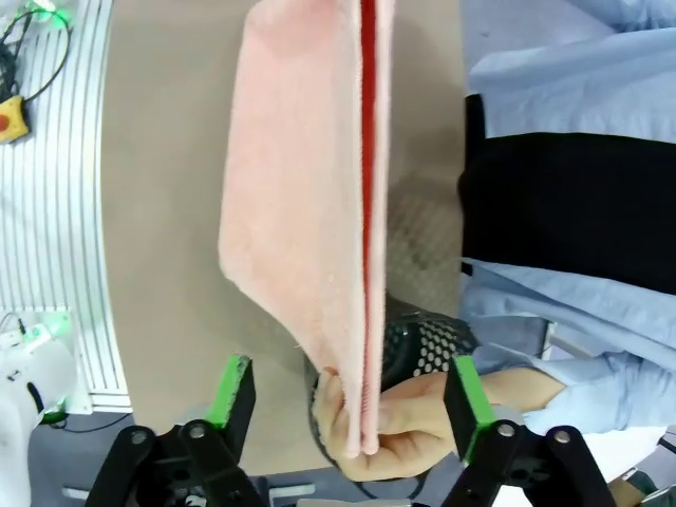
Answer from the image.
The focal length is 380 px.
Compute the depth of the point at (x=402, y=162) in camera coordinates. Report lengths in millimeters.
Its depth is about 597 mm.
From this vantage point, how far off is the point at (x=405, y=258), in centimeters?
I'd estimate 62.8 cm.
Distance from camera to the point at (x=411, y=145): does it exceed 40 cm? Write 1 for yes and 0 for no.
1
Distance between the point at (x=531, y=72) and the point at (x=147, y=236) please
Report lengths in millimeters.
roughly 617 mm
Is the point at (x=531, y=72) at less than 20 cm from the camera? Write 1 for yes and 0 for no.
0
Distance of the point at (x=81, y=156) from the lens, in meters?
0.598 m or so.
